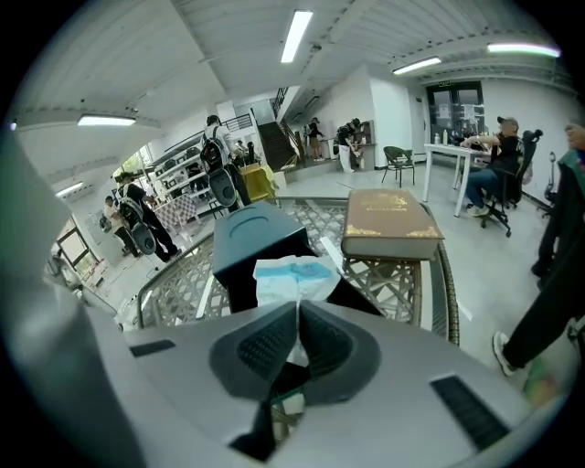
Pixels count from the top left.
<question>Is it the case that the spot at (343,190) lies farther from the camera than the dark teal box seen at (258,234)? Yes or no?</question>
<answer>yes</answer>
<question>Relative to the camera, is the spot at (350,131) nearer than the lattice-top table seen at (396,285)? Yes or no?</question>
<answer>no</answer>
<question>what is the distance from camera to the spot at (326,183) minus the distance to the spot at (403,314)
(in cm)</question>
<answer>287.8 centimeters</answer>
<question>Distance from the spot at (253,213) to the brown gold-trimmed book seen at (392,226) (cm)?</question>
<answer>28.3 centimeters</answer>
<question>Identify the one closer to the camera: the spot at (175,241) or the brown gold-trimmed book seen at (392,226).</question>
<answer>the brown gold-trimmed book seen at (392,226)</answer>
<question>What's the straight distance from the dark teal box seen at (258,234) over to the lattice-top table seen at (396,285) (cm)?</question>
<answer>22.8 centimeters</answer>
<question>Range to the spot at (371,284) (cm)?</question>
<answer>18.3 centimeters</answer>
